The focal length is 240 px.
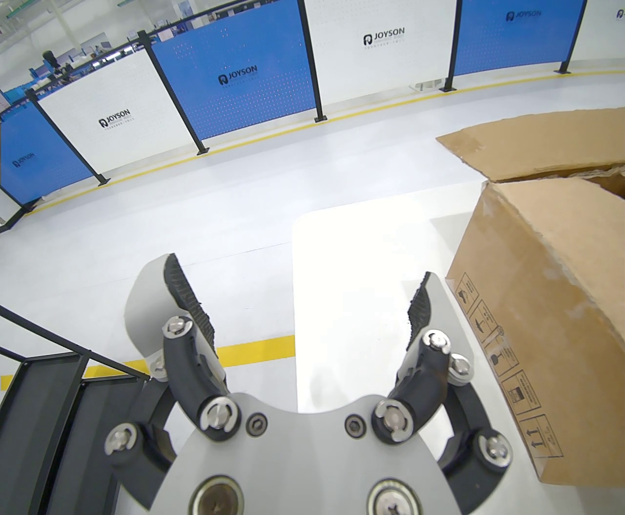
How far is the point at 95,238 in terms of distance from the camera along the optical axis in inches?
77.94

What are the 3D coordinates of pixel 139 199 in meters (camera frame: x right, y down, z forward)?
(-1.621, -0.632, 2.263)

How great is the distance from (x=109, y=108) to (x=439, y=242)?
333.4 centimetres

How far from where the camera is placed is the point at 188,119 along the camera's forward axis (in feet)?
8.051

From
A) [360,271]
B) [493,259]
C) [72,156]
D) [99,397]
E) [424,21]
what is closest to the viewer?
[493,259]

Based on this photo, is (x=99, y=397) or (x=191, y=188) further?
(x=191, y=188)

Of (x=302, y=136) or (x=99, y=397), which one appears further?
(x=302, y=136)

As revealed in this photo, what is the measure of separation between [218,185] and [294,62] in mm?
1411

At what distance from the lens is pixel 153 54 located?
6.564 feet

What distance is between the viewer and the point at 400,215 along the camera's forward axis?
1.436 feet

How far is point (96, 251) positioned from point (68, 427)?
141.9cm

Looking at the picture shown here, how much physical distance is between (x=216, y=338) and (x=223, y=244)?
65.6 cm

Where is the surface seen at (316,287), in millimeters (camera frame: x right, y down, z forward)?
(22, 39, 370)

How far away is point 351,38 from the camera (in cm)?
207.8

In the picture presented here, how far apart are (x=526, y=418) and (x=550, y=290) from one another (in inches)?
5.16

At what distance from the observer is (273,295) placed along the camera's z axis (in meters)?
1.231

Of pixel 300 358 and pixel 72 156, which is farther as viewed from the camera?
pixel 72 156

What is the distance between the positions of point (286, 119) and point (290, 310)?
2.411 metres

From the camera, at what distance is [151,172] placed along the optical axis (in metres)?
2.651

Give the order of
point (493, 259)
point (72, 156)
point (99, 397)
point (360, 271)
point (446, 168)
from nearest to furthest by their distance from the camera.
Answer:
point (493, 259) → point (360, 271) → point (99, 397) → point (446, 168) → point (72, 156)

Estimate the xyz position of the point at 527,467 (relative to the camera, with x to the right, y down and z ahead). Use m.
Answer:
(0.209, 0.190, 0.189)

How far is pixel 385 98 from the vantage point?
8.431 feet

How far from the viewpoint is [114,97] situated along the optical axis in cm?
221.3
